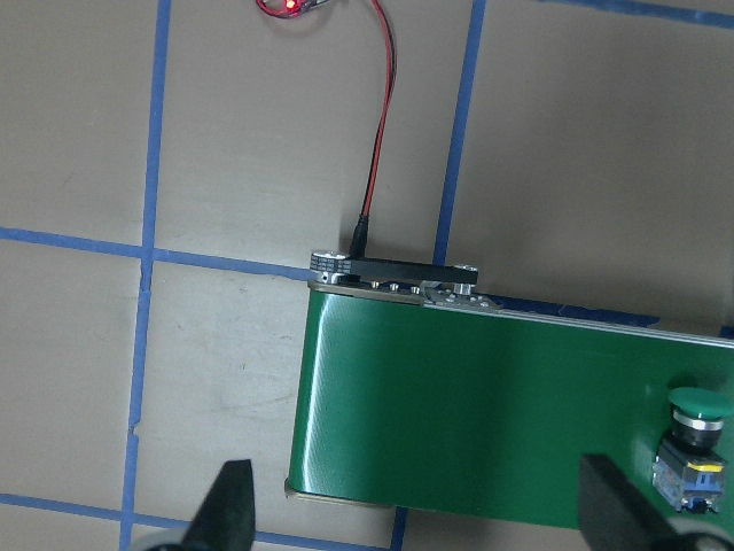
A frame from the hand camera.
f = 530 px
Need the farther of the spot at pixel column 334, row 411 and the spot at pixel column 104, row 479 from the camera.
the spot at pixel column 104, row 479
Need the farther of the spot at pixel column 471, row 464 and the spot at pixel column 266, row 387 from the camera.
the spot at pixel column 266, row 387
So how far is the spot at pixel column 380, row 254 from the spot at pixel column 266, row 387 in meters?
0.149 metres
Estimate the distance that separates the spot at pixel column 145, row 162 and the spot at pixel column 265, row 155. Report lengths in meters.
0.098 metres
Can you tell how far the spot at pixel column 265, row 155 is from the camera in meters?
0.426 metres
What's the distance to the spot at pixel column 380, row 254 from the camera position in meters?
0.435 metres
